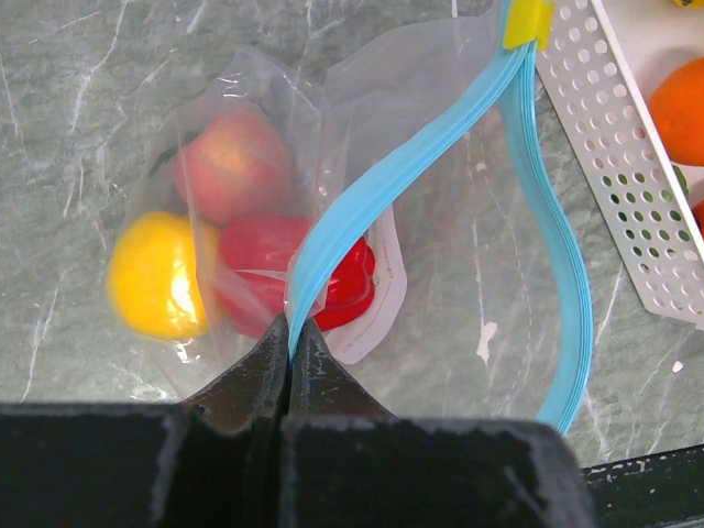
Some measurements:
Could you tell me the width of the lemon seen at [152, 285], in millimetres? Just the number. 51
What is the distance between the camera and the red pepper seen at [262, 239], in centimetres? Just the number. 26.0
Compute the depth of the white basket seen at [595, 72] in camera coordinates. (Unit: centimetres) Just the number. 30.5
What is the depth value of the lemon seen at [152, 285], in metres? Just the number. 0.259
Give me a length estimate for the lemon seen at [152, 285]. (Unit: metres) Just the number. 0.071
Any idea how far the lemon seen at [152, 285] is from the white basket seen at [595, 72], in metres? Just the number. 0.306
